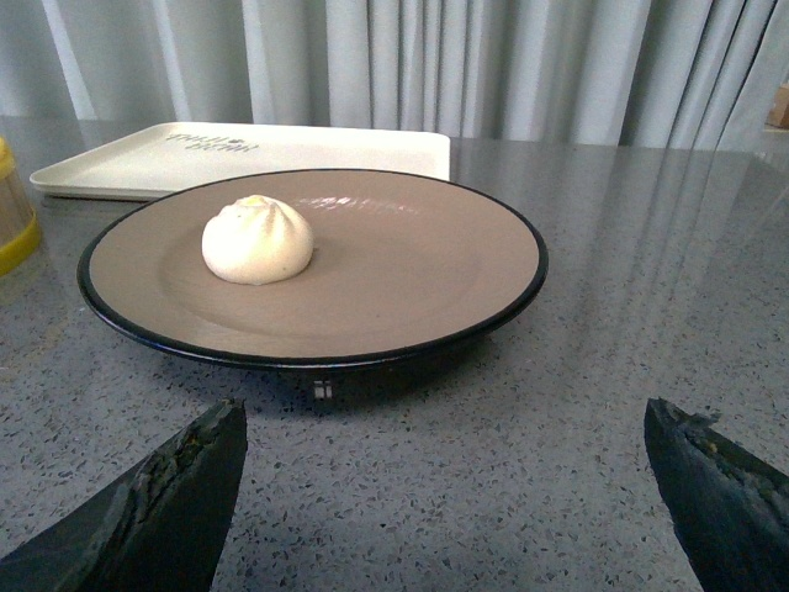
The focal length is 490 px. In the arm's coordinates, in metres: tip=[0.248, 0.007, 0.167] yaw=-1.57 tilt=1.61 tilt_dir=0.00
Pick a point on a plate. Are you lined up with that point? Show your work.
Plate: pixel (423, 264)
Spot straight below the gripper: below the image
Error right in the image ≈ 0.007 m
Error up in the image ≈ 0.180 m
Image right, in the arm's axes = (cos(yaw), sin(yaw)) = (cos(-1.57), sin(-1.57)) = (0.001, -1.000)
Image up, in the arm's axes = (-sin(yaw), cos(yaw)) = (1.000, 0.001)
Move = error right × image right + error up × image up = 0.007 × (0.001, -1.000) + 0.180 × (1.000, 0.001) = (0.180, -0.007) m
Target = tip + move = (0.248, 0.007) + (0.180, -0.007) = (0.428, 0.000) m
Length of the move = √(0.180² + (-0.007)²) = 0.180 m
Lined up (within 0.02 m)? 0.180 ≥ 0.02, so no
